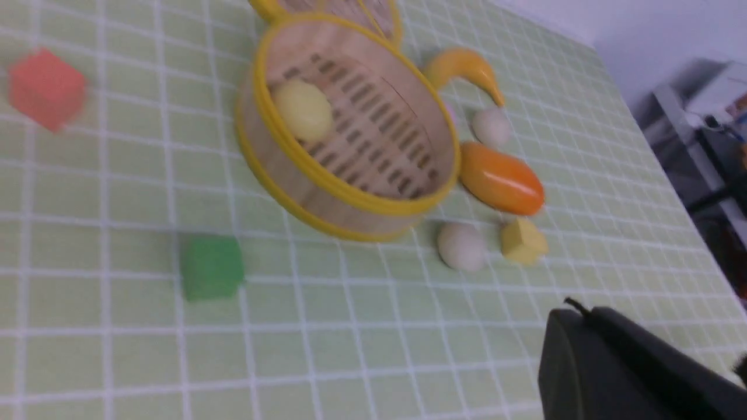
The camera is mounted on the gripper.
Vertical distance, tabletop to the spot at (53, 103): 3.7 cm.
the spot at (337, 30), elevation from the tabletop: 6.6 cm.
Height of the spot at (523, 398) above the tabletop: 0.0 cm.
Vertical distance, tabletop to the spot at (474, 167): 5.2 cm.
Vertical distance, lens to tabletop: 38.1 cm.
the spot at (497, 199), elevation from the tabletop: 4.2 cm.
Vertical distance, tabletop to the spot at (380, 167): 3.3 cm.
